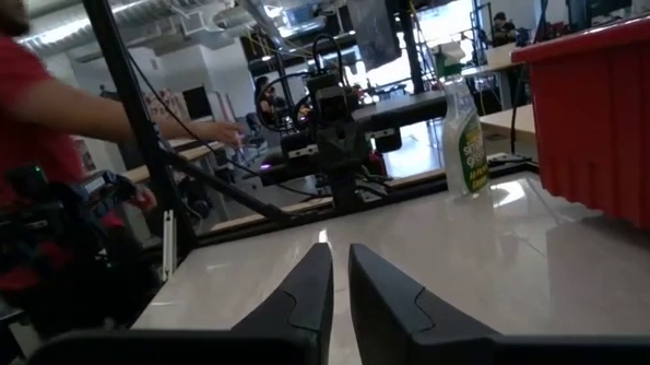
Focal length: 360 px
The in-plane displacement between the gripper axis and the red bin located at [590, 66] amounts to 0.293 m right and 0.056 m up.
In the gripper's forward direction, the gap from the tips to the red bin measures 0.301 m.
